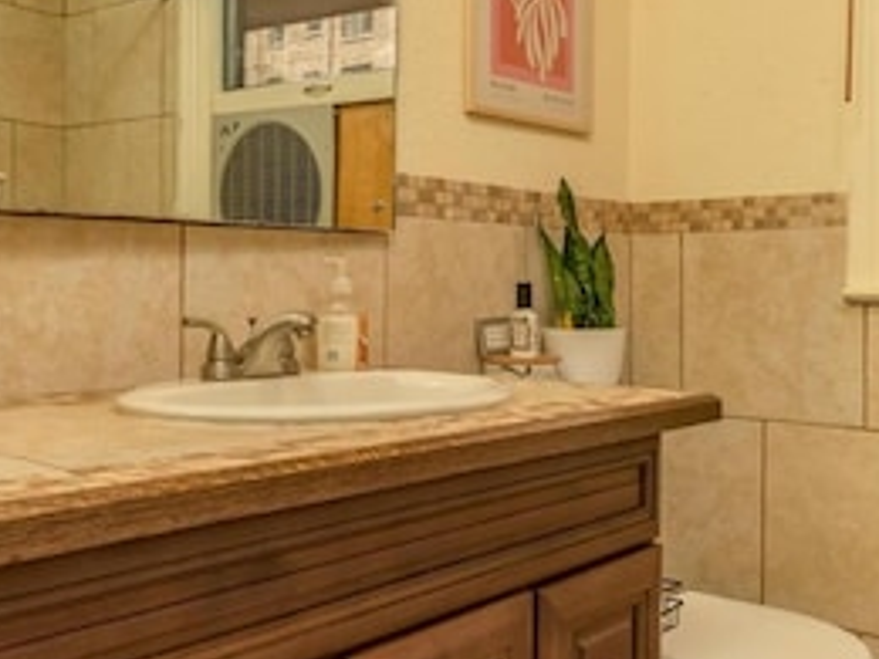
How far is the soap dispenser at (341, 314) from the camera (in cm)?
152.3
